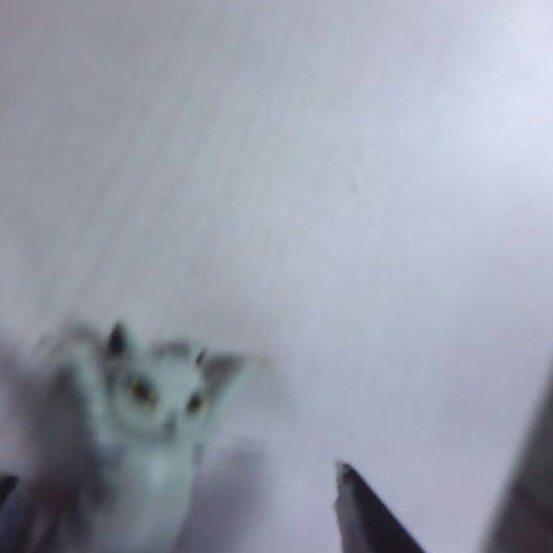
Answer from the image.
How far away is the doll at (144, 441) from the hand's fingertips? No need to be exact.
Roughly 1 cm
